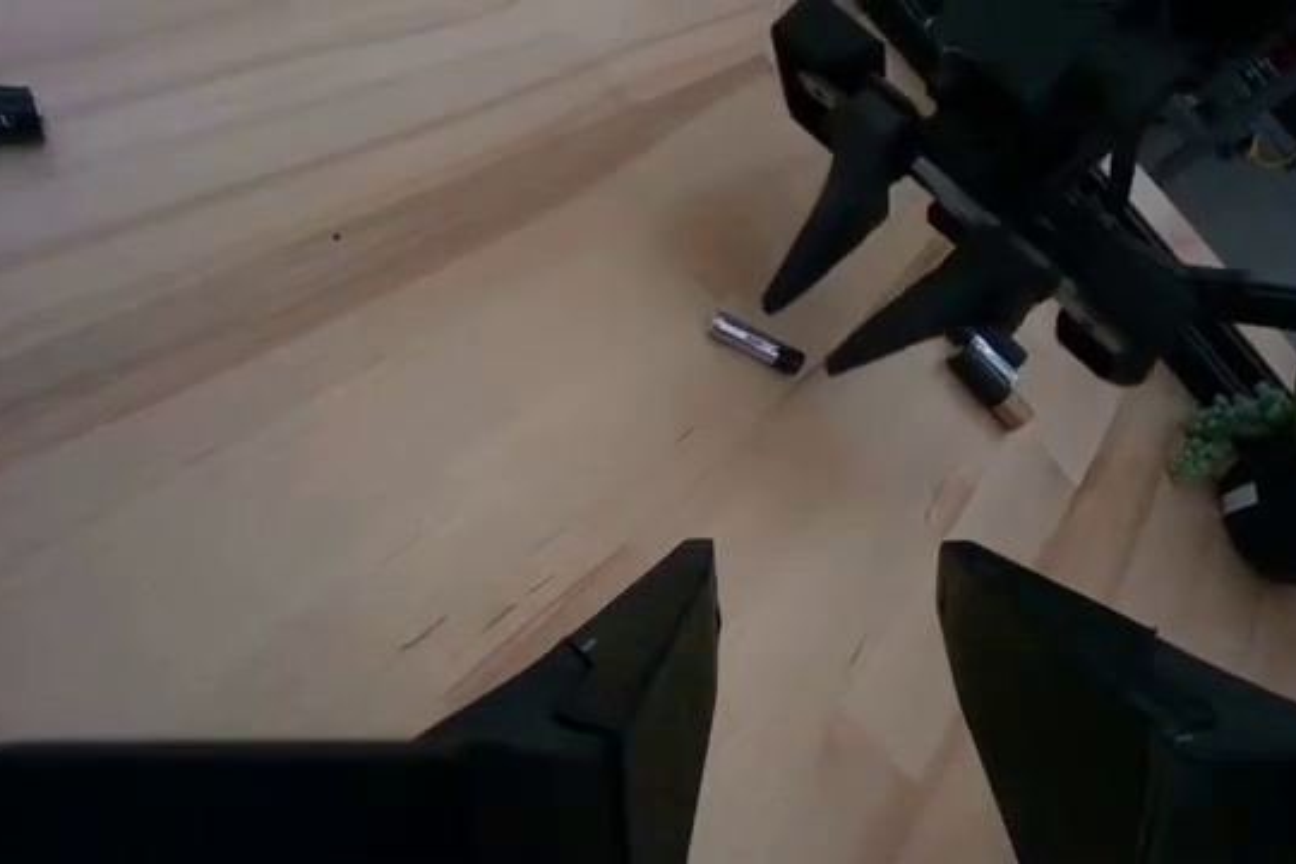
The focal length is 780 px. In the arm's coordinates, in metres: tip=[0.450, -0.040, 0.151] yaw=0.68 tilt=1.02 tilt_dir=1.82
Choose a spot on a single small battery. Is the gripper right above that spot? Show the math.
Single small battery: pixel (757, 342)
Spot straight below the gripper: (501, 735)
Offset right in the image ~ 0.074 m
Offset up in the image ~ 0.157 m
Image right, in the arm's axes = (cos(yaw), sin(yaw)) = (cos(0.68), sin(0.68)) = (0.778, 0.629)
Image up, in the arm's axes = (-sin(yaw), cos(yaw)) = (-0.629, 0.778)
Move = offset right * image right + offset up * image up = 0.074 * (0.778, 0.629) + 0.157 * (-0.629, 0.778) = (-0.041, 0.169) m
New position = tip + move = (0.450, -0.040) + (-0.041, 0.169) = (0.409, 0.129) m
Length of the move = sqrt((-0.041)**2 + 0.169**2) = 0.174 m
Lined up (within 0.02 m)? 0.174 >= 0.02, so no
